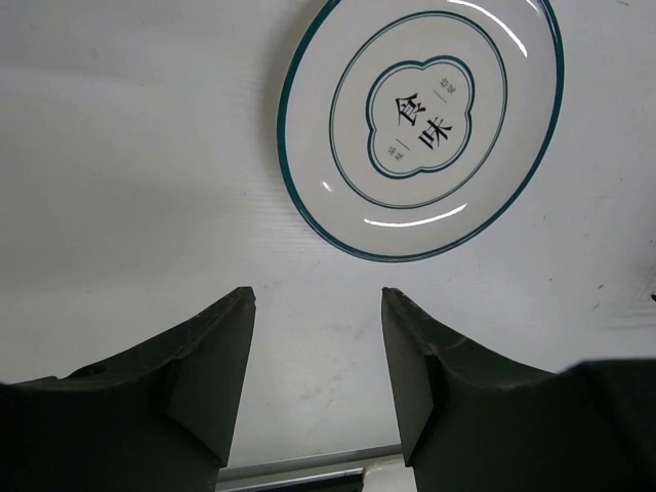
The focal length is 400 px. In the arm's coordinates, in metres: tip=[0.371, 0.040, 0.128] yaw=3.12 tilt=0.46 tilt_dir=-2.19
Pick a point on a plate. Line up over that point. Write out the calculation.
Plate: pixel (420, 105)
Spot straight below the gripper: (272, 192)
Error right in the image ≈ 0.090 m
Error up in the image ≈ 0.047 m
Image right, in the arm's axes = (cos(yaw), sin(yaw)) = (cos(3.12), sin(3.12)) = (-1.000, 0.022)
Image up, in the arm's axes = (-sin(yaw), cos(yaw)) = (-0.022, -1.000)
Move = error right * image right + error up * image up = 0.090 * (-1.000, 0.022) + 0.047 * (-0.022, -1.000) = (-0.091, -0.045) m
Goal = tip + move = (0.371, 0.040) + (-0.091, -0.045) = (0.280, -0.005) m
Distance to move = sqrt((-0.091)^2 + (-0.045)^2) = 0.102 m
Already lined up (within 0.02 m)? 0.102 >= 0.02, so no
